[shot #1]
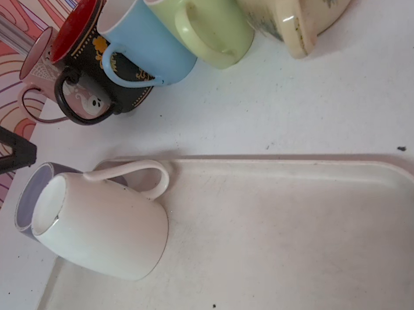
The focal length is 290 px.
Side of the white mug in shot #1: left.
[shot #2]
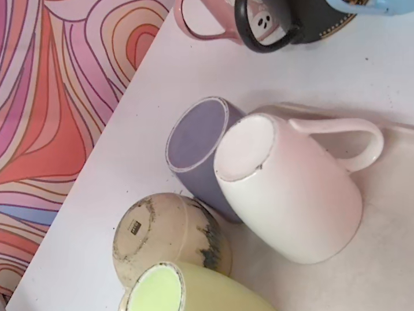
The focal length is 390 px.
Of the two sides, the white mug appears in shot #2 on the right.
